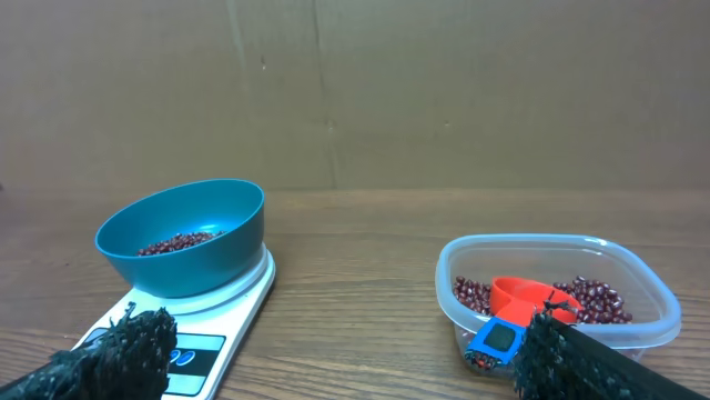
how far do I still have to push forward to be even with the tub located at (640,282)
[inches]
approx. 5.9 inches
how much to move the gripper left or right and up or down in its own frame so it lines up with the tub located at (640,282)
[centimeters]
right by 21.9 centimeters; down by 10.0 centimeters
